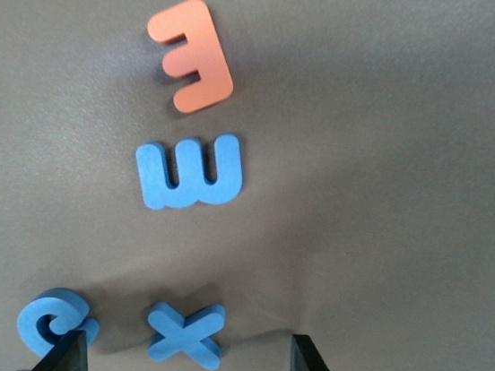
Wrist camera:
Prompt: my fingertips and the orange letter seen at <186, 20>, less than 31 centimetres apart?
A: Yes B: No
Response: A

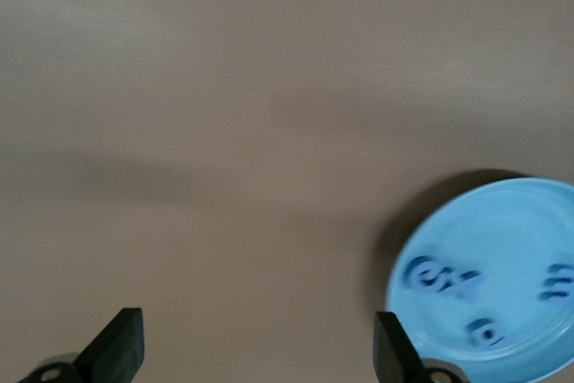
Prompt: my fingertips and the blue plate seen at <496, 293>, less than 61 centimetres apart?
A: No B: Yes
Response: B

